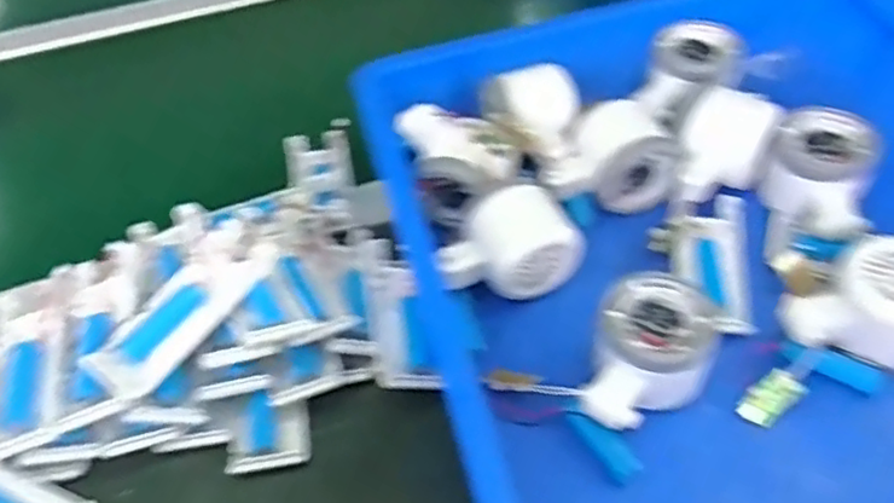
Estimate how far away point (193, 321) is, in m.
0.400
